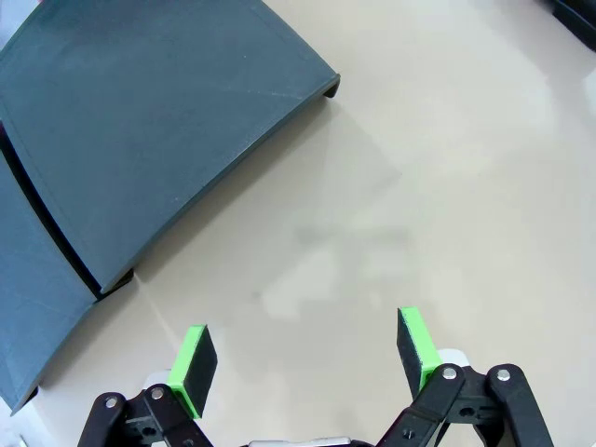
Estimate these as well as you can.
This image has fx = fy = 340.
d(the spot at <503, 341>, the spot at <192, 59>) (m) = 0.30
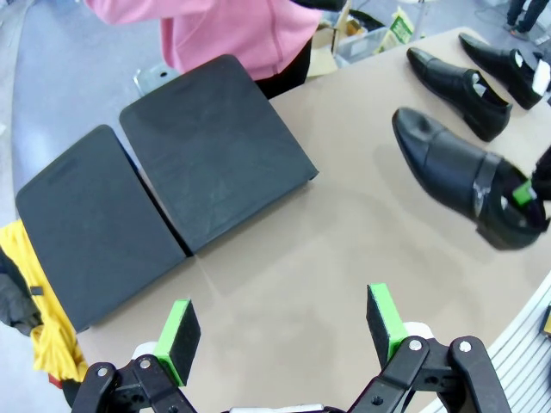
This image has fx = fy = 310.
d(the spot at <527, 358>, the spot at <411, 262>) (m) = 0.45
